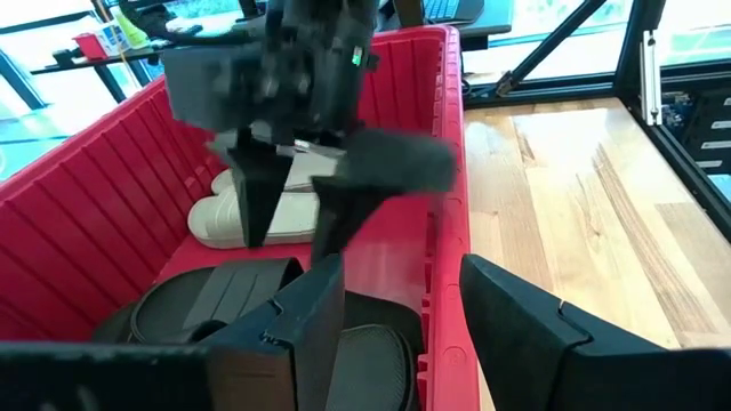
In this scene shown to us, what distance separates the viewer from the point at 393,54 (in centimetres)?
52.3

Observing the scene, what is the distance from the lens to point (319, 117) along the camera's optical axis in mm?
206

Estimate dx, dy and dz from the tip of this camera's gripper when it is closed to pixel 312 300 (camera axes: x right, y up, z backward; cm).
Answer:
(-2.1, 0.1, 3.6)

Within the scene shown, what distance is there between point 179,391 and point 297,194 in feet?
1.76

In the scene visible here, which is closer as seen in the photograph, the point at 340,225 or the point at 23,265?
the point at 340,225

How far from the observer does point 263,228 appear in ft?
0.91

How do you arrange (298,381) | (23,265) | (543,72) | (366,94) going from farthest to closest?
(543,72) → (366,94) → (23,265) → (298,381)

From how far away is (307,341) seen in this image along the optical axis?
0.07 metres

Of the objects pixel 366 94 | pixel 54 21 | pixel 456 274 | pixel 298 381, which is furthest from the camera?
pixel 54 21

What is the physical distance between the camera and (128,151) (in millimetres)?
464

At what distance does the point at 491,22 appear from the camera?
0.95 meters

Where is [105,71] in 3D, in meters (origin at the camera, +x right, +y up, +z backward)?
(-1.905, 1.000, -2.648)

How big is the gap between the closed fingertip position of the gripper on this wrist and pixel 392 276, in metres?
0.34

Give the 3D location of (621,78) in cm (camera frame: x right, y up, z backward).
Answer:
(45.9, 23.8, -66.4)

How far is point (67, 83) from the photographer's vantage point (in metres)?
3.94

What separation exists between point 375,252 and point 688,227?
0.38m

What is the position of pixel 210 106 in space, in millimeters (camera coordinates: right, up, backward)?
(-81, 53, -190)

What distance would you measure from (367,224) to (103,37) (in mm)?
2305

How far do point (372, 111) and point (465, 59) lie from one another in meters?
0.48

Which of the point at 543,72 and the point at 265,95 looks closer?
the point at 265,95

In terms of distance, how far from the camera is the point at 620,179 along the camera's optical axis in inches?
20.35

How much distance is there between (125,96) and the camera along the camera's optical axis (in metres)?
2.83

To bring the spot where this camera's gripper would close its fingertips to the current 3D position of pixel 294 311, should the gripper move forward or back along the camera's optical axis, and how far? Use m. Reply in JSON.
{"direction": "back", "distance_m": 0.040}

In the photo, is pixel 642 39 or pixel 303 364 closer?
pixel 303 364

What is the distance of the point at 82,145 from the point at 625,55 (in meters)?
0.83

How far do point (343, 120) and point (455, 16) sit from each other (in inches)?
37.63

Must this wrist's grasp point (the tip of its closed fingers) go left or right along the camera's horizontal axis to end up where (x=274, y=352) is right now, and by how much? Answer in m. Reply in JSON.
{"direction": "left", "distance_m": 0.024}
